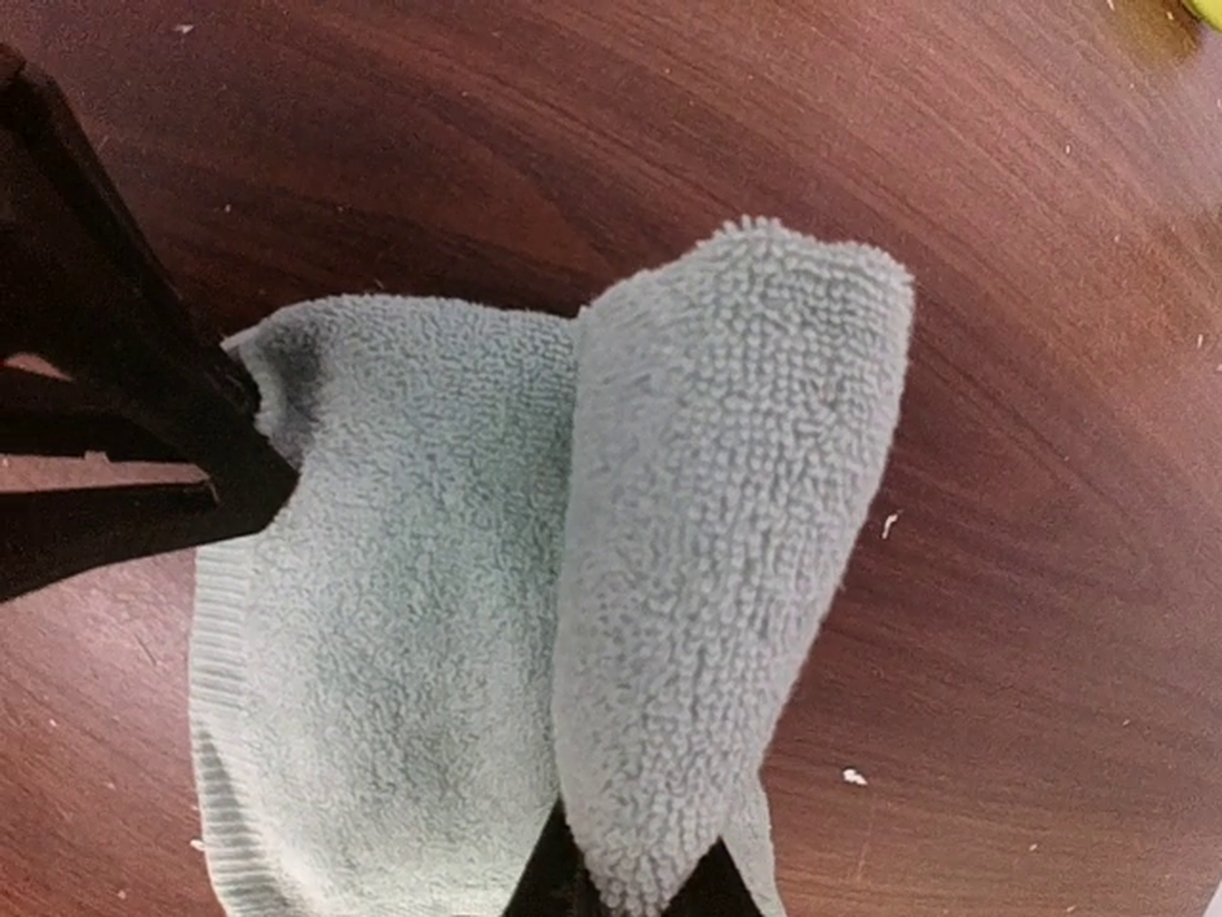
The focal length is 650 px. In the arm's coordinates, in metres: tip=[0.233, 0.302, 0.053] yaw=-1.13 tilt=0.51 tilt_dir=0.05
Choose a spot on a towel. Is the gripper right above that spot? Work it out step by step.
Towel: pixel (596, 520)
Spot straight below the gripper: (588, 713)
Offset right in the image ≈ -0.007 m
Offset up in the image ≈ 0.045 m
Image right, in the arm's axes = (cos(yaw), sin(yaw)) = (cos(-1.13), sin(-1.13)) = (0.427, -0.904)
Image up, in the arm's axes = (-sin(yaw), cos(yaw)) = (0.904, 0.427)
Move = offset right * image right + offset up * image up = -0.007 * (0.427, -0.904) + 0.045 * (0.904, 0.427) = (0.038, 0.026) m
Goal = tip + move = (0.233, 0.302) + (0.038, 0.026) = (0.271, 0.328) m
Length of the move = sqrt(0.038^2 + 0.026^2) = 0.046 m
Lined up (within 0.02 m)? 0.046 >= 0.02, so no
